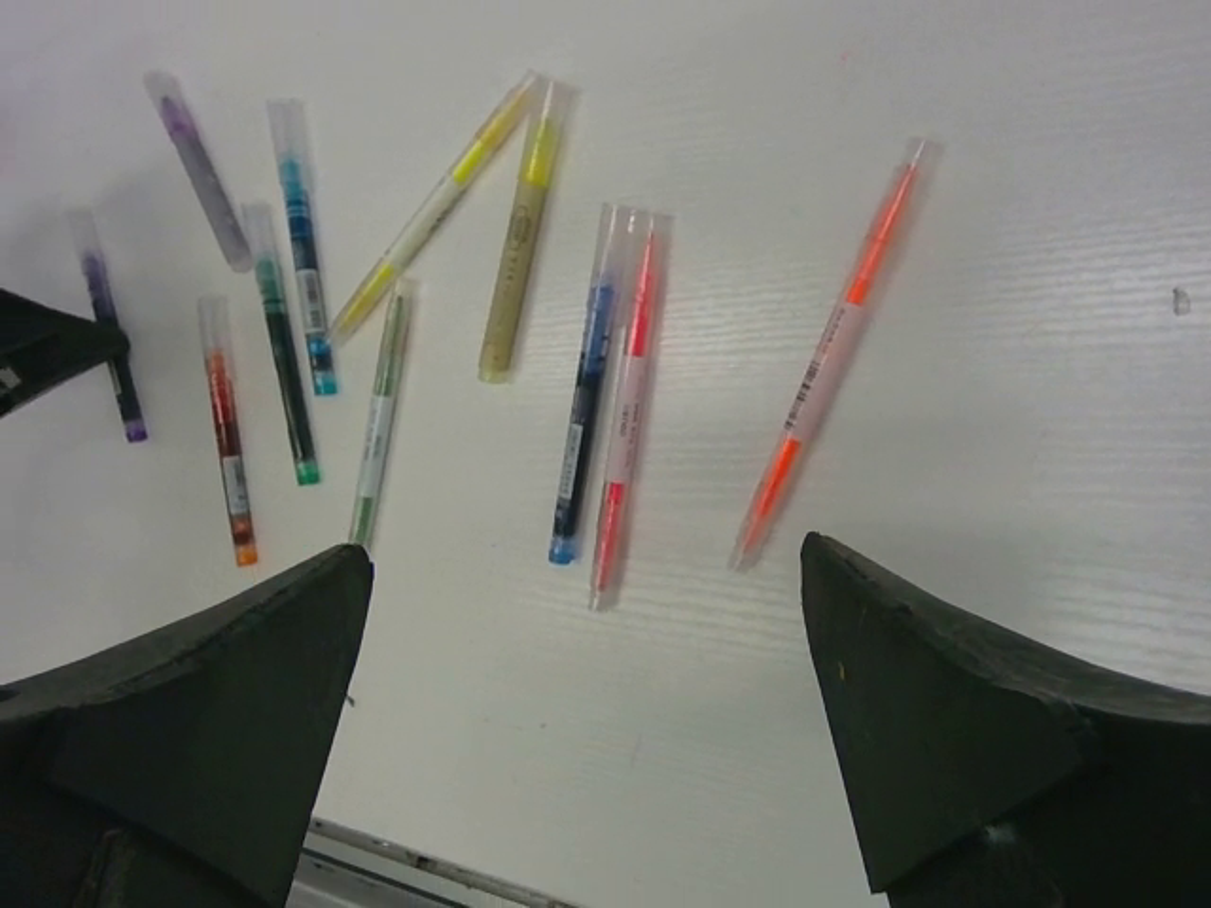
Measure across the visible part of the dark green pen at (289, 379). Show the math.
True span ≈ 14.0 cm
Opposite edges: (254, 205), (310, 484)
Apparent span = √((310 − 254)² + (484 − 205)²) = 285 px
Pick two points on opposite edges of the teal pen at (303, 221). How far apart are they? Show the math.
True span ≈ 14.2 cm
Opposite edges: (284, 101), (332, 394)
Apparent span = √((332 − 284)² + (394 − 101)²) = 297 px
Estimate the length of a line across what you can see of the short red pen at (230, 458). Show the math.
True span ≈ 14.2 cm
Opposite edges: (211, 297), (244, 565)
Apparent span = √((244 − 211)² + (565 − 297)²) = 270 px
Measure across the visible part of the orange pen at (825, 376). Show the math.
True span ≈ 15.2 cm
Opposite edges: (742, 568), (928, 142)
Apparent span = √((928 − 742)² + (568 − 142)²) = 465 px
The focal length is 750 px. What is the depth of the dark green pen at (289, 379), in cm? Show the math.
Depth = focal length × true span / apparent span = 750 × 14.0 / 285 = 36.8 cm
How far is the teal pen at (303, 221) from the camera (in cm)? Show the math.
Depth = focal length × true span / apparent span = 750 × 14.2 / 297 = 35.9 cm
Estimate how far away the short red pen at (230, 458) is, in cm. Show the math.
Depth = focal length × true span / apparent span = 750 × 14.2 / 270 = 39.4 cm
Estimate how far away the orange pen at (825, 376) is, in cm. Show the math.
Depth = focal length × true span / apparent span = 750 × 15.2 / 465 = 24.5 cm
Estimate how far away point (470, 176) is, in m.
0.307
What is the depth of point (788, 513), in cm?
26.1
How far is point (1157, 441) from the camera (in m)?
0.210
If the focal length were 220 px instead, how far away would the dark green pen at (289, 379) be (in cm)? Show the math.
Depth = focal length × true span / apparent span = 220 × 14.0 / 285 = 10.8 cm
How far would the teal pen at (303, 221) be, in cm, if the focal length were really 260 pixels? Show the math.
Depth = focal length × true span / apparent span = 260 × 14.2 / 297 = 12.4 cm
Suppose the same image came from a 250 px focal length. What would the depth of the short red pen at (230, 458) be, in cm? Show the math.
Depth = focal length × true span / apparent span = 250 × 14.2 / 270 = 13.1 cm
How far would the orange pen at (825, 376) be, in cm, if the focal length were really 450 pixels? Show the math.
Depth = focal length × true span / apparent span = 450 × 15.2 / 465 = 14.7 cm
